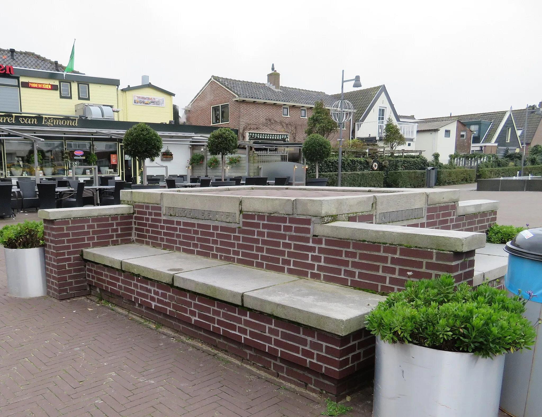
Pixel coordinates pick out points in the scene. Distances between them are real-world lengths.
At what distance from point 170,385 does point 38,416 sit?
0.88 m

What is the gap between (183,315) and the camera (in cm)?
396

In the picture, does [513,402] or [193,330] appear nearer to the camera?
[513,402]

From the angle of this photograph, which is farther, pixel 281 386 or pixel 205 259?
pixel 205 259

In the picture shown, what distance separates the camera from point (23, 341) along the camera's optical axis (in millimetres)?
3977

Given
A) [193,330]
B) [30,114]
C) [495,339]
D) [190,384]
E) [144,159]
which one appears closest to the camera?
[495,339]

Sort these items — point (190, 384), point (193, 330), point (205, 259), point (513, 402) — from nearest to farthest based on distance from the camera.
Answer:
point (513, 402) < point (190, 384) < point (193, 330) < point (205, 259)

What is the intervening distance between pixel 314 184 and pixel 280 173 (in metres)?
7.83

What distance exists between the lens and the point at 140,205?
220 inches

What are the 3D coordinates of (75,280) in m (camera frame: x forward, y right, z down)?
(5.21, -2.44, 0.90)

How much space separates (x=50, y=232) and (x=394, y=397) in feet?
14.5

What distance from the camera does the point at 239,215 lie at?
4.32 m

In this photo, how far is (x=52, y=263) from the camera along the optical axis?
16.9 feet

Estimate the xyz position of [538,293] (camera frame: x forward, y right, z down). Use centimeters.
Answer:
(257, 164, 52)

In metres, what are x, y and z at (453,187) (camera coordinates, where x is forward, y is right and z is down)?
(27.73, 12.10, -1.42)

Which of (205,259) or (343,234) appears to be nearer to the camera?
(343,234)

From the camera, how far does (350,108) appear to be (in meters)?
32.9

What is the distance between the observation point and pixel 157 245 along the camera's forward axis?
17.7ft

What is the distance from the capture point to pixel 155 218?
5410 mm

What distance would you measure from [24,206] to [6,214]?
42.7 inches

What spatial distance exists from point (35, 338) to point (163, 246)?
1748mm

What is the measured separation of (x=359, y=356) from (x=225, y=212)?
2144 millimetres

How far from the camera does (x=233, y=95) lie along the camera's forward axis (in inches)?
1148
